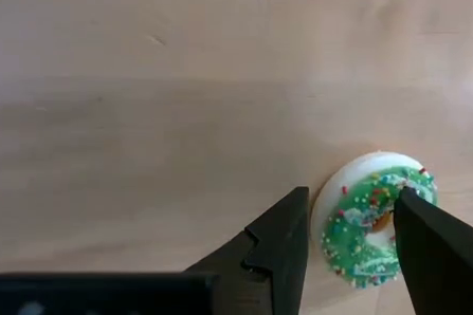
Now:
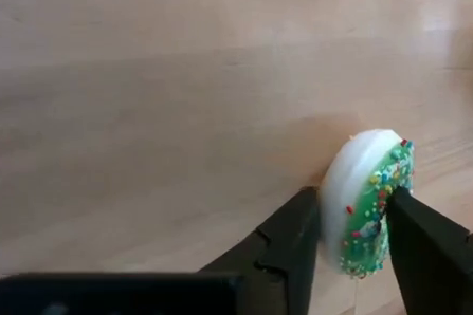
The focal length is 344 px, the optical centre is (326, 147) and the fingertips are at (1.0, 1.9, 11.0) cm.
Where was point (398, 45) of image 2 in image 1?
[449, 98]
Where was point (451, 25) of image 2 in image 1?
out of view
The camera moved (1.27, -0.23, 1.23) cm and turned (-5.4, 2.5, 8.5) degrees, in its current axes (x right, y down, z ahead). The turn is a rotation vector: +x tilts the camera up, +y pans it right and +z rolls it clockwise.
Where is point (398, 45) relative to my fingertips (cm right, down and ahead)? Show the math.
Same point in image 1: (449, 98)
Lens distortion: small
With the camera's turn undone = (449, 98) rotated by (5.4, -2.5, -8.5) degrees = (424, 49)
Disparity in x = 424 − 398 = 26 px
Pixels from centre = 424 − 326 = 98 px
Depth = (focal length × move right − pixels from centre × move ahead) / disparity = (344 × 1.27 − 98 × 1.23) / 26 = (436.88 − 120.54) / 26 = 316.34 / 26 = 12.2 cm
Right of the camera = (x − centre x) × depth / focal length = (398 − 326) × 12.2 / 344 = 2.6 cm
Down from the camera = (y − centre y) × depth / focal length = (45 − 147) × 12.2 / 344 = -3.6 cm
From the fingertips = (right, down, depth) − fingertips = (2.6, -3.6, 12.2) − (1.0, 1.9, 11.0) = (1.6, -5.5, 1.2) cm
Between the fingers? no
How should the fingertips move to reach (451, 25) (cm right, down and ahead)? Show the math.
Same point in image 1: out of view, so can't triangulate
Estimated depth ≈ 13.2 cm
Right of the camera = (x − centre x) × depth / focal length = (451 − 326) × 13.2 / 344 = 4.8 cm
Down from the camera = (y − centre y) × depth / focal length = (25 − 147) × 13.2 / 344 = -4.7 cm
From the fingertips = (right, down, depth) − fingertips = (4.8, -4.7, 13.2) − (1.0, 1.9, 11.0) = (3.8, -6.6, 2.2) cm
Between the fingers? no
